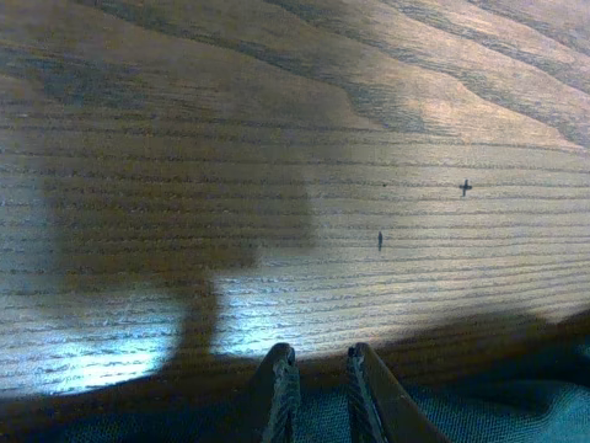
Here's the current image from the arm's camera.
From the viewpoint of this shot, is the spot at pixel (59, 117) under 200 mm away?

yes

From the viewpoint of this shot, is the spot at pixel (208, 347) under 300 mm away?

yes

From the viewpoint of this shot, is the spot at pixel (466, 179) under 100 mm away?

no

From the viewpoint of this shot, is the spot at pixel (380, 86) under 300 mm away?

yes

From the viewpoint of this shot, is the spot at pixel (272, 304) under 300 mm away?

yes

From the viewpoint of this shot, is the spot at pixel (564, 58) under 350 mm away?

yes

